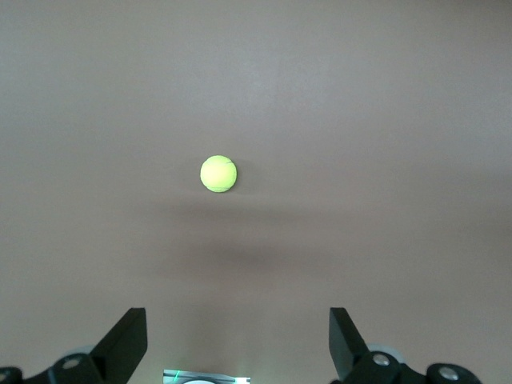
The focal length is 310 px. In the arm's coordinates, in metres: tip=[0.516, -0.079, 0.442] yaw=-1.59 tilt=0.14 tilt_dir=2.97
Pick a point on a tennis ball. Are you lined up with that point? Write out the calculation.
Tennis ball: pixel (218, 170)
Spot straight below the gripper: (257, 176)
Offset right in the picture ~ -0.068 m
Offset up in the picture ~ 0.021 m
Picture right, in the arm's axes = (cos(yaw), sin(yaw)) = (cos(-1.59), sin(-1.59)) = (-0.019, -1.000)
Picture up, in the arm's axes = (-sin(yaw), cos(yaw)) = (1.000, -0.019)
Move = offset right * picture right + offset up * picture up = -0.068 * (-0.019, -1.000) + 0.021 * (1.000, -0.019) = (0.022, 0.068) m
Target = tip + move = (0.516, -0.079) + (0.022, 0.068) = (0.538, -0.011) m
Distance to move = sqrt(0.022**2 + 0.068**2) = 0.071 m
Lined up (within 0.02 m)? 0.071 >= 0.02, so no
